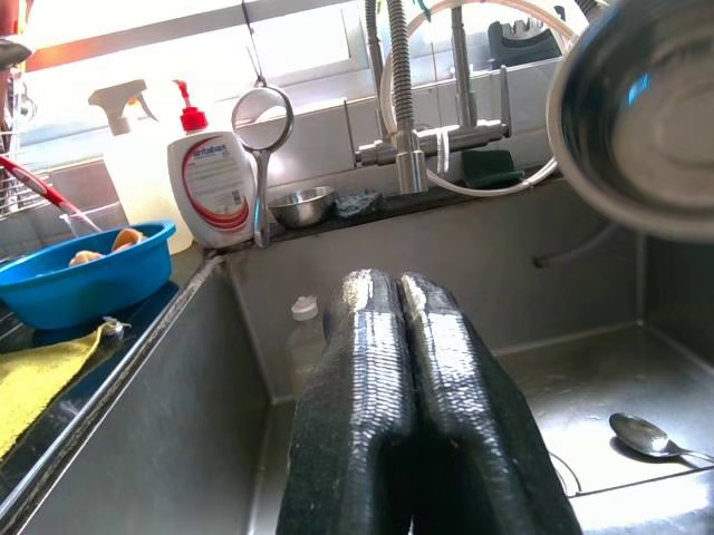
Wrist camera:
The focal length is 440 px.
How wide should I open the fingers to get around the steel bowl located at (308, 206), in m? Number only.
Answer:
0.074
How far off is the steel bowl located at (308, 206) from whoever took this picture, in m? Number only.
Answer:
0.530
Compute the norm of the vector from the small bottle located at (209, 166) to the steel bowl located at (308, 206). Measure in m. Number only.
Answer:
0.122
